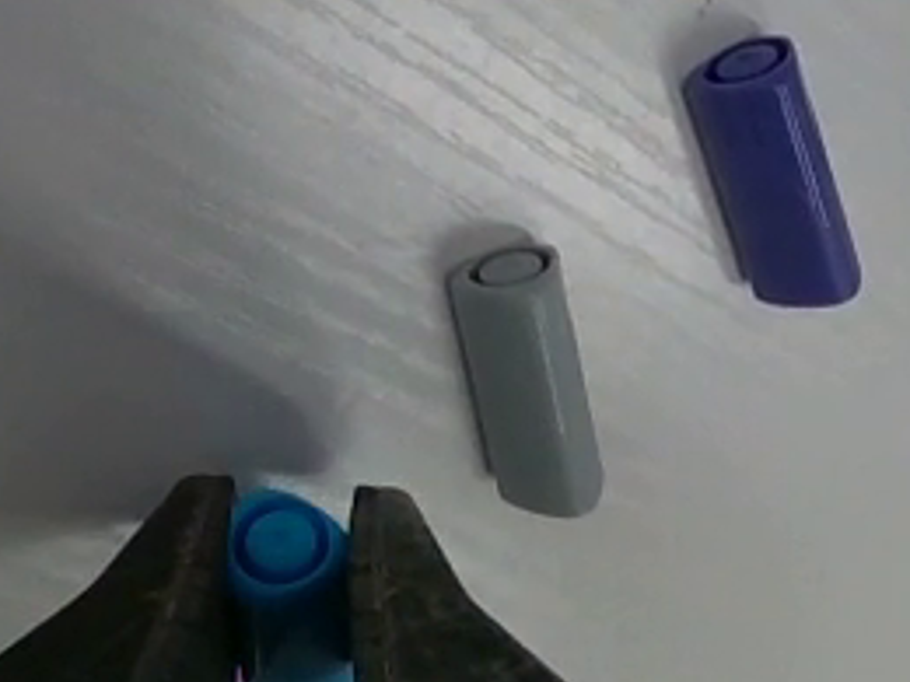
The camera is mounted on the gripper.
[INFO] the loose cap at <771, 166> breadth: 1.3 cm.
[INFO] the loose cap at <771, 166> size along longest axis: 3.1 cm.
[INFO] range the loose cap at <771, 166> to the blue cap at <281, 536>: 6.6 cm.
